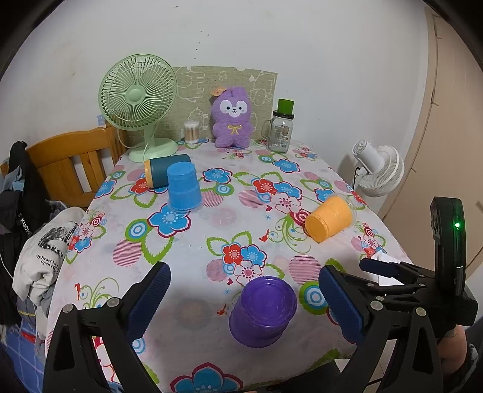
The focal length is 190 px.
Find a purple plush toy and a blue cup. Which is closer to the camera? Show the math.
Purple plush toy: at (232, 107), depth ≈ 54.8 cm
Blue cup: at (183, 186), depth ≈ 31.5 cm
Depths: 31.5 < 54.8
Closer to the camera: blue cup
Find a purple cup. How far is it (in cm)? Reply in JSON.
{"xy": [265, 306], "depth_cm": 14.7}
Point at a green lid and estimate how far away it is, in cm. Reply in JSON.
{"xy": [286, 105], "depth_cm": 51.9}
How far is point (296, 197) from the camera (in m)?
0.420
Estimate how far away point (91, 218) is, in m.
0.302
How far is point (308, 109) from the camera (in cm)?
67.0
